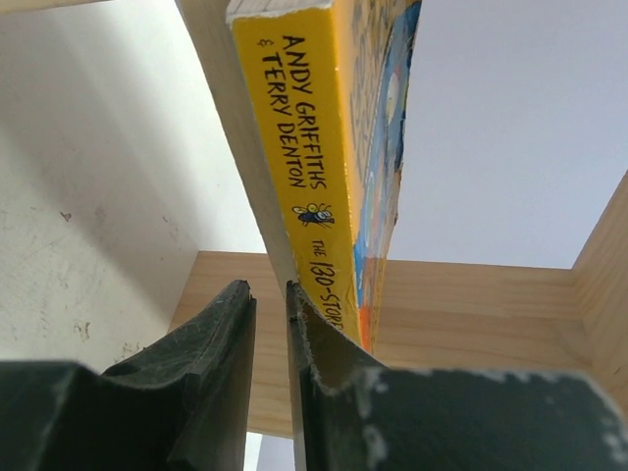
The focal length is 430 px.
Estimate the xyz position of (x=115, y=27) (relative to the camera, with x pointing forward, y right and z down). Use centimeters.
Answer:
(36.1, -17.5, -18.3)

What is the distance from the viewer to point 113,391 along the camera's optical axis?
3.8 centimetres

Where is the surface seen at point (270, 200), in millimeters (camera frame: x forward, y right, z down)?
(134, -14, -11)

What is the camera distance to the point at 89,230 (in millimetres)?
339

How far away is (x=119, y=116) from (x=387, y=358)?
33.8 cm

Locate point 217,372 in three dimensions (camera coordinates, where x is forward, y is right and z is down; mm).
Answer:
(77, -18, 25)

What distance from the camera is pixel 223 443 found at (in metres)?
0.083

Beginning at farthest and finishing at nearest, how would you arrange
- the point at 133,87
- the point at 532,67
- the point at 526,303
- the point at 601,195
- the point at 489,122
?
the point at 601,195 → the point at 489,122 → the point at 532,67 → the point at 526,303 → the point at 133,87

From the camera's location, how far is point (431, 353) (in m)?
0.415

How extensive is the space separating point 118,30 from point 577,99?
517mm

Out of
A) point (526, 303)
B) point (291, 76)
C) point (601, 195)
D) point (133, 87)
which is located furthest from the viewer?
point (601, 195)

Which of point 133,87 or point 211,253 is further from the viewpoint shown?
point 211,253

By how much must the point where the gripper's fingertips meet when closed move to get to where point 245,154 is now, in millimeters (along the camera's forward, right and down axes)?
(-25, -4, -42)

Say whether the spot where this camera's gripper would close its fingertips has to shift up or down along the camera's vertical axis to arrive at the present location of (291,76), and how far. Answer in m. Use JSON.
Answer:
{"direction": "up", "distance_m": 0.054}

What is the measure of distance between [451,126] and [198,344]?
566mm

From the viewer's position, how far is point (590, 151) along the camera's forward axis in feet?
1.933

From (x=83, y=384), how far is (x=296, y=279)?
5.06 inches

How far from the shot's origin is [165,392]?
46mm

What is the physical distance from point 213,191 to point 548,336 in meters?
0.418

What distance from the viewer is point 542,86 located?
1.719 feet

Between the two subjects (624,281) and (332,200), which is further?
(624,281)

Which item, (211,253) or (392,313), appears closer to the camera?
(392,313)

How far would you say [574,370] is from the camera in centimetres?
38.6

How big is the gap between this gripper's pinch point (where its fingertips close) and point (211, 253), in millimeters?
400

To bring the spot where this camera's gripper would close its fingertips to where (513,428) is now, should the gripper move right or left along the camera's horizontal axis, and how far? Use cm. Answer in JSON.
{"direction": "right", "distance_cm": 3.1}

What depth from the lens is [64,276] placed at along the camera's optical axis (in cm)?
31.1

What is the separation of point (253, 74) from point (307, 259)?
0.225ft
